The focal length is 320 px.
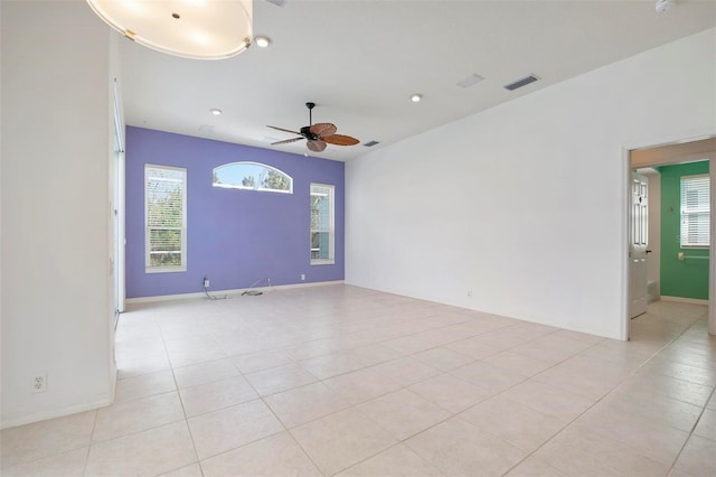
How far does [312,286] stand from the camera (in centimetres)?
805

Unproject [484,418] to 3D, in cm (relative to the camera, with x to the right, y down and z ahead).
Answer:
(86, 122, 218)

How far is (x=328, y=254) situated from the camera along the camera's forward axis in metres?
8.59

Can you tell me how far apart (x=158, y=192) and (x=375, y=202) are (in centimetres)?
452

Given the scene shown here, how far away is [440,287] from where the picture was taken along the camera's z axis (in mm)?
5984

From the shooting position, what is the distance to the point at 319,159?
27.1 ft

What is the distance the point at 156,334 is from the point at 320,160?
5.51m

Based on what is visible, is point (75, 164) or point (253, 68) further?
point (253, 68)

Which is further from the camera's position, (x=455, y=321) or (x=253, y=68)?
(x=455, y=321)

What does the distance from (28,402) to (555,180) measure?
568cm

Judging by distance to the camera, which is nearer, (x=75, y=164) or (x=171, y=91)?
(x=75, y=164)

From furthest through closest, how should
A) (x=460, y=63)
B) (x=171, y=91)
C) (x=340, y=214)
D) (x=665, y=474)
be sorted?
1. (x=340, y=214)
2. (x=171, y=91)
3. (x=460, y=63)
4. (x=665, y=474)

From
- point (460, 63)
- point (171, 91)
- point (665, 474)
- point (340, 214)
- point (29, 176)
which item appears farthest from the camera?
point (340, 214)

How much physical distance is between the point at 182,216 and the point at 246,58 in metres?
3.94

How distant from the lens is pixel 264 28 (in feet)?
10.4

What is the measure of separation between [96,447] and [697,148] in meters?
7.10

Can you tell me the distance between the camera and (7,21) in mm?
2031

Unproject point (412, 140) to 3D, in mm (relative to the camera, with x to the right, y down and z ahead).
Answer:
(1125, -2029, 6660)

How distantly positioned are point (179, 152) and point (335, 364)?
553 cm

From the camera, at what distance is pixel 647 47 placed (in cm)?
351

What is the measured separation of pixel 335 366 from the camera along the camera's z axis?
3057 mm

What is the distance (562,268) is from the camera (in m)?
4.32

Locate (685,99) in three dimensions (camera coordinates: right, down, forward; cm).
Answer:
(343, -146, 337)
